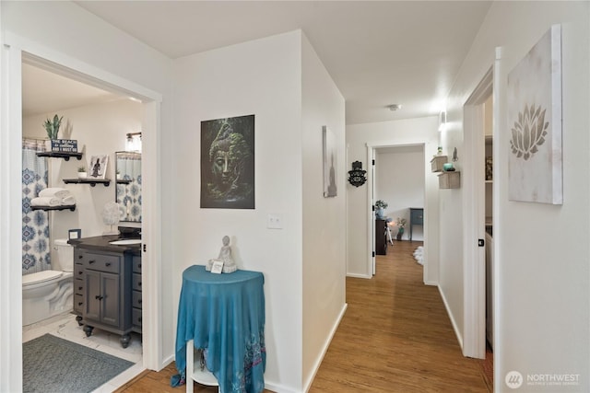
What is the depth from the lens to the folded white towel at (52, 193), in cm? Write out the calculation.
Edges: (39, 192), (71, 194)
True span across the view ~ 37.9 cm
Span in pixels = sqrt((71 - 39)**2 + (194 - 192)**2) = 32 px
Focal length ~ 270 px
Distance = focal length * true span / span in pixels = 270 * 37.9 / 32 = 319.8 cm
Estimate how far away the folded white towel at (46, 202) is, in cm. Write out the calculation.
Edges: (30, 201), (61, 201)
True span across the view ~ 36.4 cm
Span in pixels = 61 - 30 = 31 px
Distance = focal length * true span / span in pixels = 270 * 36.4 / 31 = 317.0 cm
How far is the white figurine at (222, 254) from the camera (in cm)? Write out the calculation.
Edges: (225, 235), (225, 273)
True span across the view ~ 26.6 cm
Span in pixels = 273 - 235 = 38 px
Distance = focal length * true span / span in pixels = 270 * 26.6 / 38 = 189.0 cm
